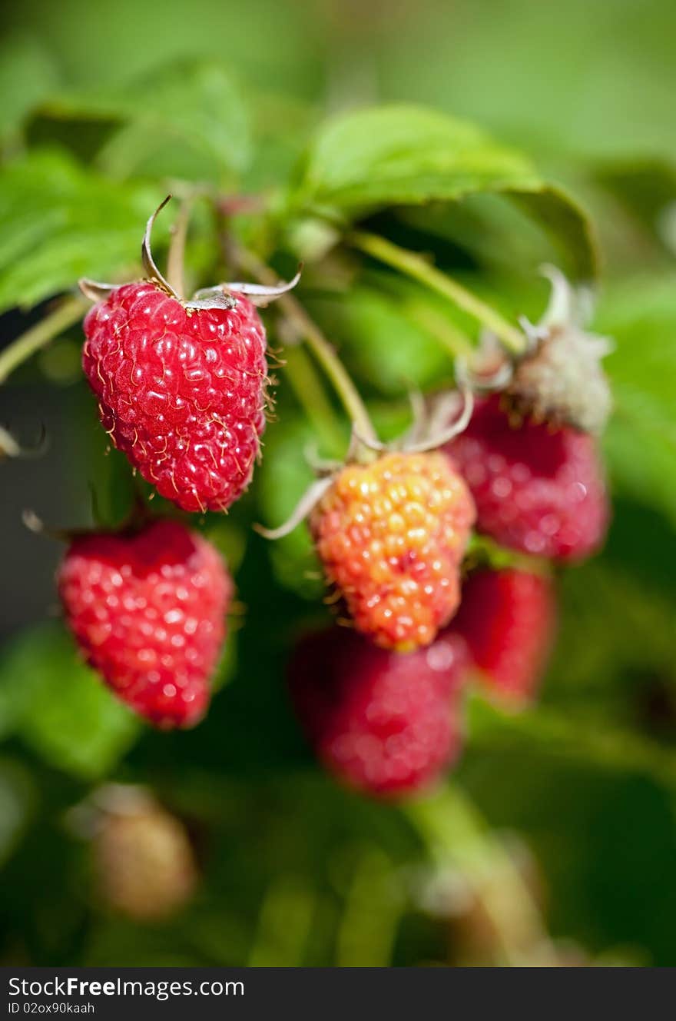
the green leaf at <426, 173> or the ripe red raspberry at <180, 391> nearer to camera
The ripe red raspberry.

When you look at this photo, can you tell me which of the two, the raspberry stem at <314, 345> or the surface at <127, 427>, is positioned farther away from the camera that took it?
The raspberry stem at <314, 345>.

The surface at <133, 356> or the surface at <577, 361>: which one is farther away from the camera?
The surface at <577, 361>.

